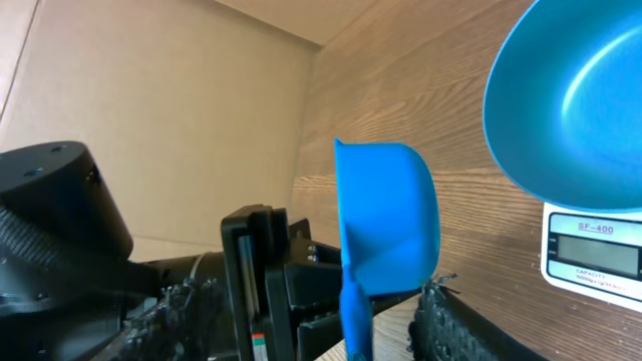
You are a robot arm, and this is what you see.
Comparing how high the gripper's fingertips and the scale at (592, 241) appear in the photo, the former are lower.
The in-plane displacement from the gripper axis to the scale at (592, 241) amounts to 210 mm right and 76 mm down.
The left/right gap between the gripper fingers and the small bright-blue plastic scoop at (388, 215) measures 31 mm right.
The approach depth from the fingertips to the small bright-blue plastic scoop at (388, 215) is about 52 mm.
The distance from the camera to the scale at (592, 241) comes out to 249 mm.
